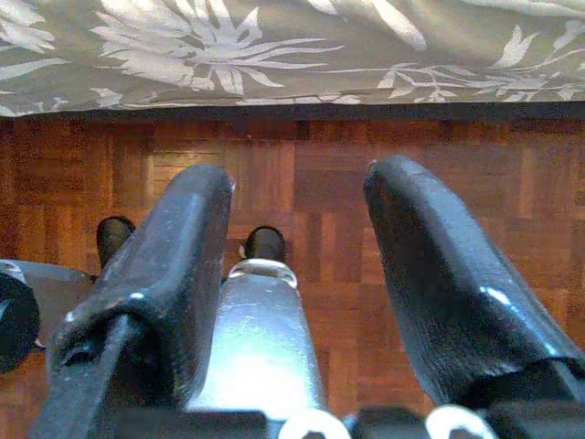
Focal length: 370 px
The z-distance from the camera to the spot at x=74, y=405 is 5.1 cm.
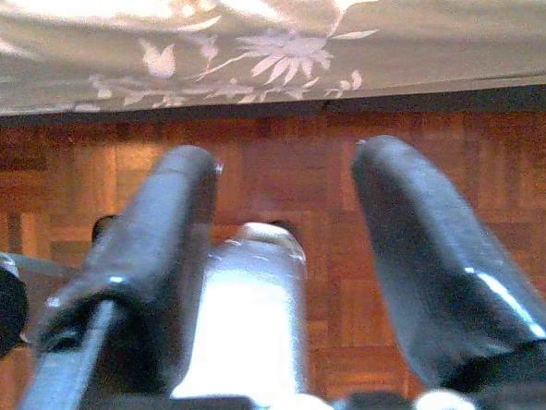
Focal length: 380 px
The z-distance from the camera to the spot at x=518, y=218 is 70.2 cm.
